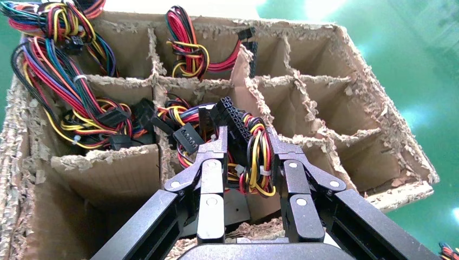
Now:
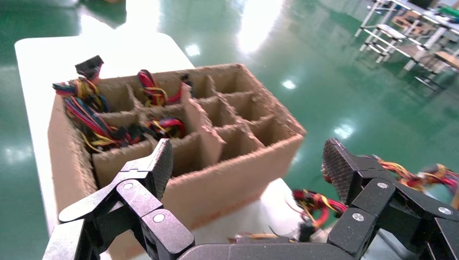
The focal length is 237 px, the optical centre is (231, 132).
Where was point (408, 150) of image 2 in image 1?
out of view
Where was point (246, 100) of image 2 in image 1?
[334, 91]
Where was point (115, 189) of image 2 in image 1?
on the gripper
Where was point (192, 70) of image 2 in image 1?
[260, 23]
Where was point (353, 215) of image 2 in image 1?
on the gripper
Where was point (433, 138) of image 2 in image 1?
out of view
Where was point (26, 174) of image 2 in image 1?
hidden
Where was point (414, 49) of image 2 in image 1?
out of view
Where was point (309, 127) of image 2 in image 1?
hidden
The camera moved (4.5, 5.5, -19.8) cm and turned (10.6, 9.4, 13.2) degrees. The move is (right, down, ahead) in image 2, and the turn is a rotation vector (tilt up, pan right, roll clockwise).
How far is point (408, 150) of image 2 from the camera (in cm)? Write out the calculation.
Match in image 1: out of view, so can't triangulate
Estimated depth ~ 206.5 cm
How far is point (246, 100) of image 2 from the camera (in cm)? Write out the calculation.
Match in image 1: (334, 91)
Lens distortion: small
Corrected for the turn = (334, 91) rotated by (-10.6, -9.4, -13.2) degrees = (283, 119)
Disparity in x = 283 - 246 = 37 px
Pixels from centre = 283 - 231 = 52 px
Depth = (focal length * move right - pixels from centre * move ahead) / disparity = (237 * 4.5 - 52 * (-19.8)) / 37 = (1066.5 - (-1029.6)) / 37 = 2096.1 / 37 = 56.7 cm
